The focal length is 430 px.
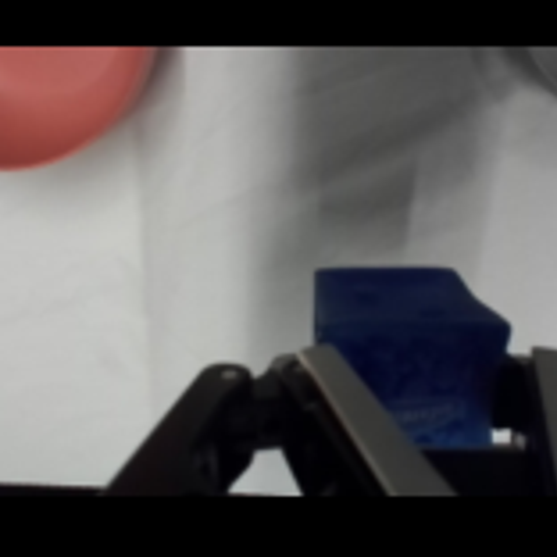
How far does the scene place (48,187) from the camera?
303 mm

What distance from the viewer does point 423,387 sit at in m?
0.122

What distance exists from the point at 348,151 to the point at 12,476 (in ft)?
1.261

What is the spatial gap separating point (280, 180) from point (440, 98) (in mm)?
114

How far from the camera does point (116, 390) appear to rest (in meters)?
0.350

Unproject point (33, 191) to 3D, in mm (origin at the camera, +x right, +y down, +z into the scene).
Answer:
(-165, -59, 304)

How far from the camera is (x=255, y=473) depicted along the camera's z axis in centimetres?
36.5

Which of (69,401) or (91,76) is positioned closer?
(91,76)

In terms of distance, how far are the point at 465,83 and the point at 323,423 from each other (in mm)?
252

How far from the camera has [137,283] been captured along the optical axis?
1.050 feet

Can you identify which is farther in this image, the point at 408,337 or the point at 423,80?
the point at 423,80

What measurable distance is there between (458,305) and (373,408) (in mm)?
57

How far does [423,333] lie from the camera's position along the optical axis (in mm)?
119

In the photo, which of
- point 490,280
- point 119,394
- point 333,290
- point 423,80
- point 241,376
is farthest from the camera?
point 119,394

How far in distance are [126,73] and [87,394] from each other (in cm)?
24.0

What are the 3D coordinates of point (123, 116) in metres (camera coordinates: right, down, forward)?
(-0.099, -0.105, 0.284)

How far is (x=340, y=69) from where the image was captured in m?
0.264

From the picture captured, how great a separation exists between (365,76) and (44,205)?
9.07 inches

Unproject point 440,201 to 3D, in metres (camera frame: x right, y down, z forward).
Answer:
(0.110, -0.052, 0.285)

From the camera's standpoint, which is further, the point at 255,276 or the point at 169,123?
the point at 255,276

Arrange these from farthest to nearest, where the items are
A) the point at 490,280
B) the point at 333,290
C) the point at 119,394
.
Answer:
the point at 119,394
the point at 490,280
the point at 333,290

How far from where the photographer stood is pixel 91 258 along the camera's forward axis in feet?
1.039

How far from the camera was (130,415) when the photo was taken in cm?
35.7
